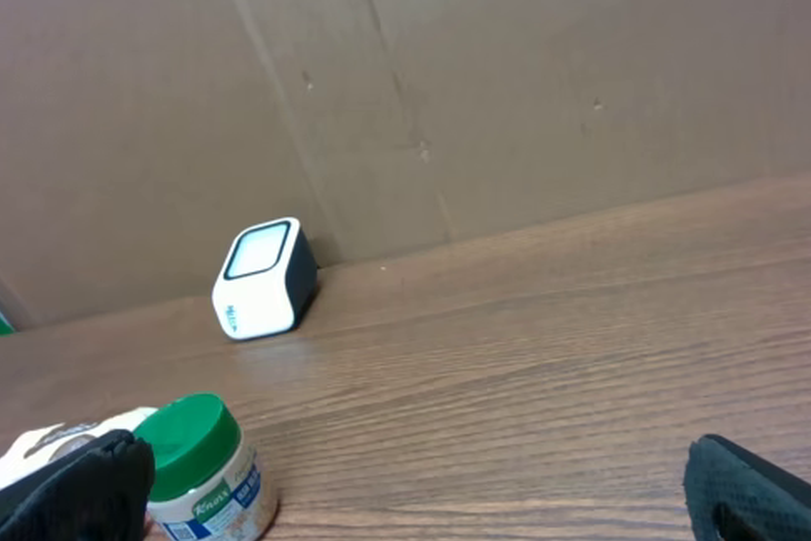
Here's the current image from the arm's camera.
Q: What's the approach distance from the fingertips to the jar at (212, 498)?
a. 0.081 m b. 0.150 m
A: b
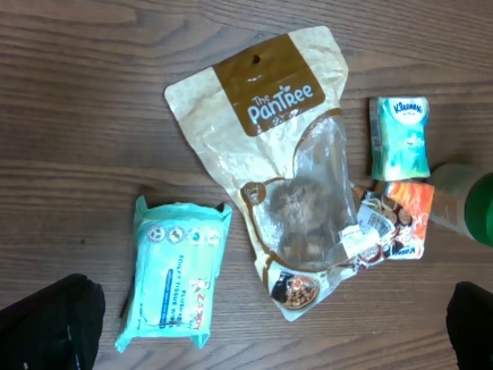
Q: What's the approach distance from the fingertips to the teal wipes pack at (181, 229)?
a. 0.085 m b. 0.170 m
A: b
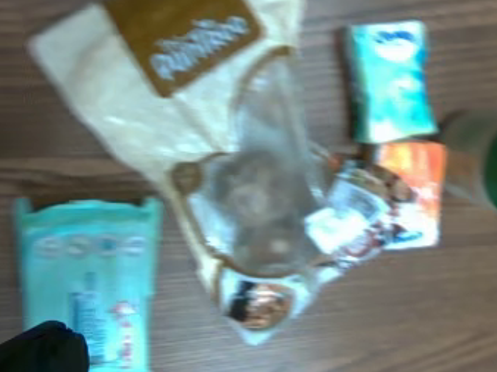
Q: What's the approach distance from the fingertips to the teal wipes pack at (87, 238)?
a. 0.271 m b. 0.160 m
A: b
